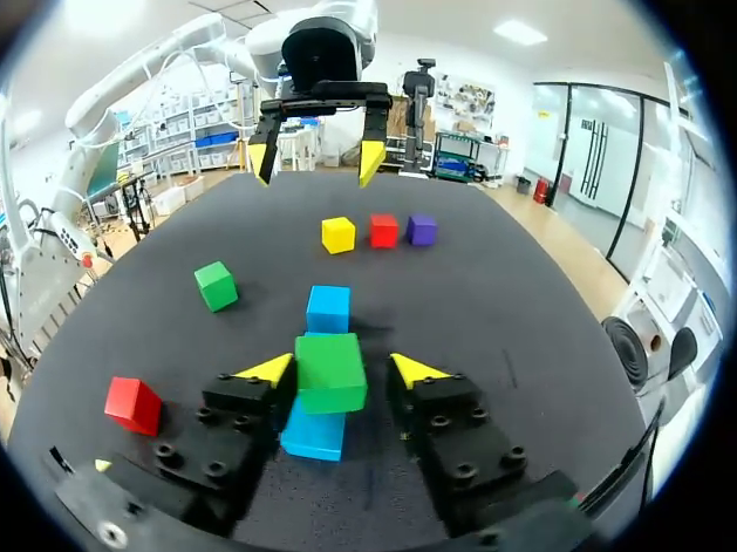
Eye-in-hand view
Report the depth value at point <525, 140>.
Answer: The camera is 137.1 in from point <525, 140>.
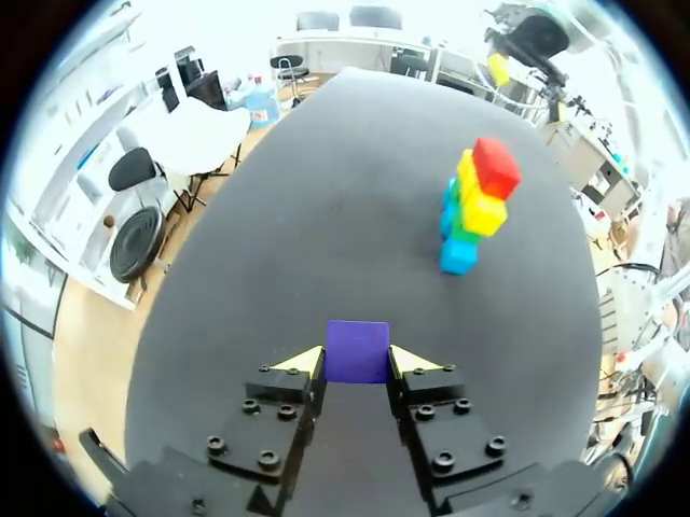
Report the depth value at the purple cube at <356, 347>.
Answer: The camera is 4.1 in from the purple cube at <356, 347>.
